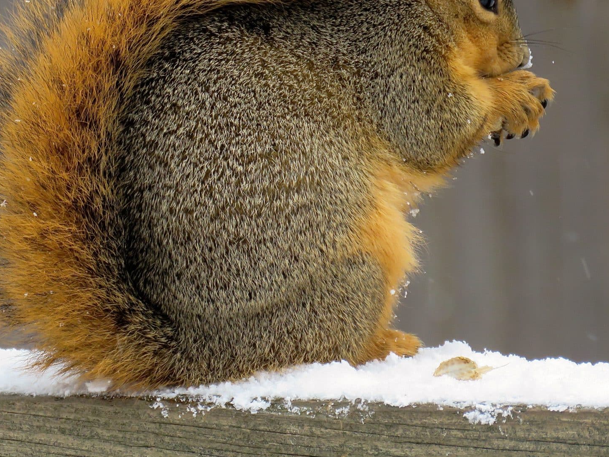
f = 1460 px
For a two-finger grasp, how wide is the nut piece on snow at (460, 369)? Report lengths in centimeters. Looks like 1.0 centimeters.
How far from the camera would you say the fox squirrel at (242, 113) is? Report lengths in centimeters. About 61.2 centimeters.
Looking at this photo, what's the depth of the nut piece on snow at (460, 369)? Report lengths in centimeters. About 62.2 centimeters.
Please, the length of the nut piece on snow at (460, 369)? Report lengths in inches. around 0.9 inches
